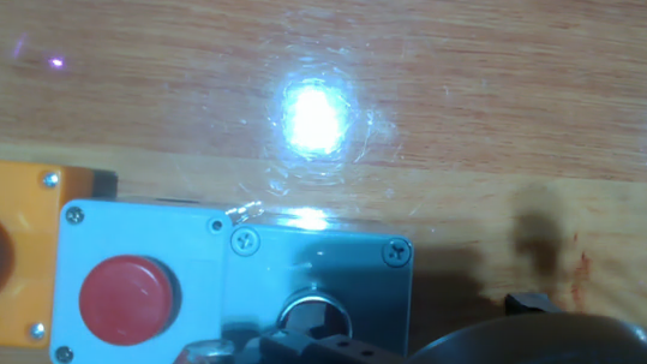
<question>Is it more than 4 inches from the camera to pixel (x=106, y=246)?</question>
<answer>yep</answer>
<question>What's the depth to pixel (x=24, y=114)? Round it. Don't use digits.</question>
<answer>twelve inches</answer>
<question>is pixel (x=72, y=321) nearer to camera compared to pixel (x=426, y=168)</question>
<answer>yep</answer>
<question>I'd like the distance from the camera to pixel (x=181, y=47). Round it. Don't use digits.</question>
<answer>twelve inches</answer>
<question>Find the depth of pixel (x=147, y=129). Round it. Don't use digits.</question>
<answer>twelve inches</answer>
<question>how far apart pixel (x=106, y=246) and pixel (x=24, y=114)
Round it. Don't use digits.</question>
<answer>five inches</answer>
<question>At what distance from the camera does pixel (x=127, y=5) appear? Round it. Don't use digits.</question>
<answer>twelve inches</answer>
